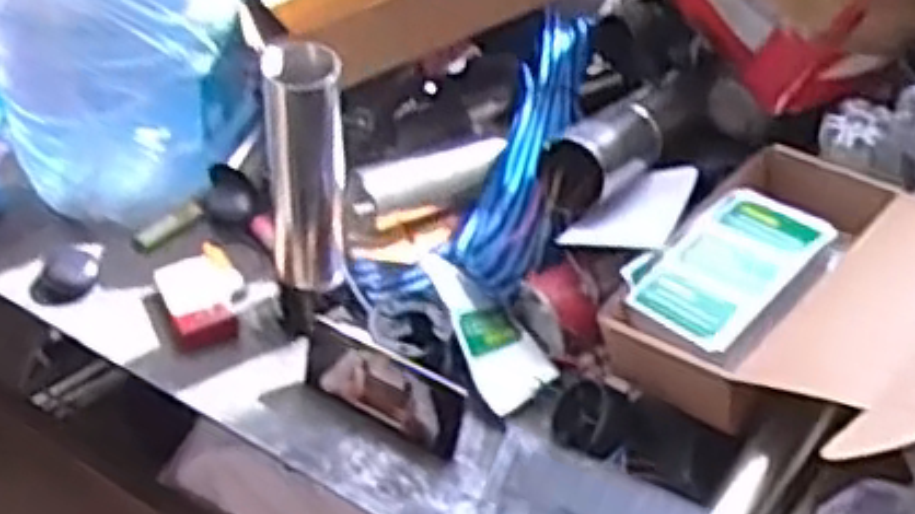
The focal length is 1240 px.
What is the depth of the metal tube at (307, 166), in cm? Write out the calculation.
Edge pixels: (299, 40), (312, 293)
Actual span ≈ 22.6 cm
Span in pixels = √((312 − 299)² + (293 − 40)²) = 253 px
Distance = focal length × actual span / span in pixels = 1240 × 22.6 / 253 = 110.8 cm
